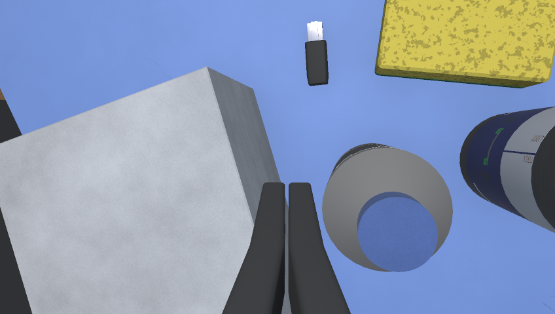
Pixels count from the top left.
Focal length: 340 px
**Figure out whether the sponge at (468, 41) lies left or right of the hand. Tell me briefly.**
From what I can see, right.

**Is the bottle at (389, 213) less than 2.7cm away from the gripper tips or not?**
Nope

**Which side of the fingers is the box at (140, 200) on, and how far over? Tell me briefly.**
Just about 8.7cm left.

